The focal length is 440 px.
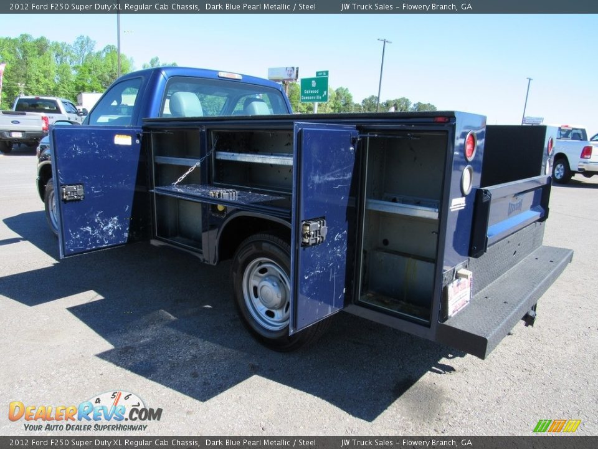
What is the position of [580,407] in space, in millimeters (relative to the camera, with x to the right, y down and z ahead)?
(1791, 1162, 2828)

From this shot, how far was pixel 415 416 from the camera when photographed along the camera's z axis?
2705mm

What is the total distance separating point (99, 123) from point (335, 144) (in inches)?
158

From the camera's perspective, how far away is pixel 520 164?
4.16 m

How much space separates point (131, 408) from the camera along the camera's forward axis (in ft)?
8.96

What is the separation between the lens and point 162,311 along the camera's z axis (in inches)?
162

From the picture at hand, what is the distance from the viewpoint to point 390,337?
12.3 feet

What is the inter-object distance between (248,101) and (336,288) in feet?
11.5

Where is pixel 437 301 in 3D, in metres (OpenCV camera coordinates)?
(0.80, 0.45, 2.58)

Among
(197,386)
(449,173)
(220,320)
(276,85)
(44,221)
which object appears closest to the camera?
(449,173)

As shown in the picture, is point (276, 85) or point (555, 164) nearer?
point (276, 85)

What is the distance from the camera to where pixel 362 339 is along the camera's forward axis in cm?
369

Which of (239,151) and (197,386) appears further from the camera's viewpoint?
(239,151)

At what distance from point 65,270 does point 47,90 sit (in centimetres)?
6418

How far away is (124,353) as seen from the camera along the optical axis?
3338mm

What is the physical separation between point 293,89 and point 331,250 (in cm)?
6355

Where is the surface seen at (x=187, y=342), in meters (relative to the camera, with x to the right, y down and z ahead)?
(-0.89, 0.93, 3.54)

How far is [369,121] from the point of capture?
2711mm

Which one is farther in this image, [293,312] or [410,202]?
[410,202]

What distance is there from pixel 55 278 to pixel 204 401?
2.99m

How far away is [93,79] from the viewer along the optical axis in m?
59.7

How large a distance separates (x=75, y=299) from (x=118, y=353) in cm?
133

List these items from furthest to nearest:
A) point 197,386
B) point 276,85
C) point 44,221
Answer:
point 44,221, point 276,85, point 197,386
